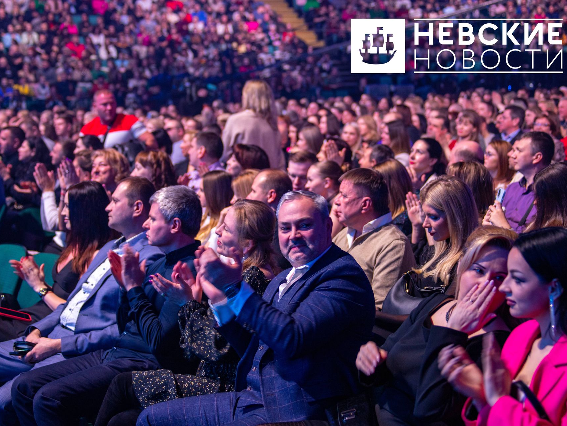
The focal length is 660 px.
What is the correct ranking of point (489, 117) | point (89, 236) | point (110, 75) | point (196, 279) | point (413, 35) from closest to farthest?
point (196, 279)
point (89, 236)
point (489, 117)
point (413, 35)
point (110, 75)

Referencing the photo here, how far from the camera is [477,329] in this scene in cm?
210

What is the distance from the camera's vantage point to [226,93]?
17.0 m

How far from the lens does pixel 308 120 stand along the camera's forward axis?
370 inches

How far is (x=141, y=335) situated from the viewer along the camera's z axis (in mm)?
3053

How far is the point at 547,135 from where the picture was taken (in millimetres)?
4601

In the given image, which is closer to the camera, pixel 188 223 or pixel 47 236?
pixel 188 223

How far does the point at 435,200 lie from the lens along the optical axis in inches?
120

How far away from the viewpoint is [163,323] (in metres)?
2.86

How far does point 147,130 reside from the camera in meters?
8.14

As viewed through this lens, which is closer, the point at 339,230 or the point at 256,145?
the point at 339,230

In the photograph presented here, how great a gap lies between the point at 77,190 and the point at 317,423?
2311mm

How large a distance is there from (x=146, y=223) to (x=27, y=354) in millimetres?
919

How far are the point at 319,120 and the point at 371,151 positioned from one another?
3.69 metres

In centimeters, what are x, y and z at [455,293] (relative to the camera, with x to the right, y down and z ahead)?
(61, 29, 238)

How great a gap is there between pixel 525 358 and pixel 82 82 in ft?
52.8

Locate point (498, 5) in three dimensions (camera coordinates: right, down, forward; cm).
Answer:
(438, -423, 1363)

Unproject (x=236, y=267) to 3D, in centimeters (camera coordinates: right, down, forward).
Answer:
(-16, 19, 226)

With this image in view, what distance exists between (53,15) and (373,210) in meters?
18.2

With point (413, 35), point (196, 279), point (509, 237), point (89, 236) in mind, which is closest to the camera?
point (509, 237)

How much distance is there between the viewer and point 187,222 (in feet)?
11.0

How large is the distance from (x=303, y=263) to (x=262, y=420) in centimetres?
59
